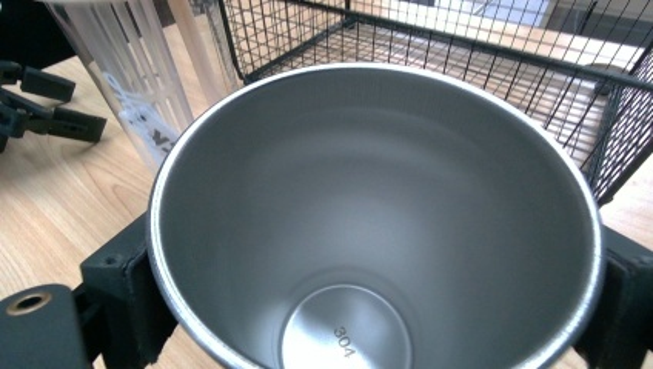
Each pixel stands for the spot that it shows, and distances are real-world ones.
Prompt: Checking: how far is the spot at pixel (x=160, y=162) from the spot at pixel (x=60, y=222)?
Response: Around 11.2 centimeters.

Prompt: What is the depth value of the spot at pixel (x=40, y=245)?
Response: Maybe 23.1 centimeters.

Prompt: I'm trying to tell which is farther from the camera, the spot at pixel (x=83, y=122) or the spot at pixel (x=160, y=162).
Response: That would be the spot at pixel (x=83, y=122).

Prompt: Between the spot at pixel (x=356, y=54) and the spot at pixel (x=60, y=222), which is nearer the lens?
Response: The spot at pixel (x=60, y=222) sits closer.

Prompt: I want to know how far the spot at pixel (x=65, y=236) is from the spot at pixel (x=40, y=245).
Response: I get 1.5 centimeters.

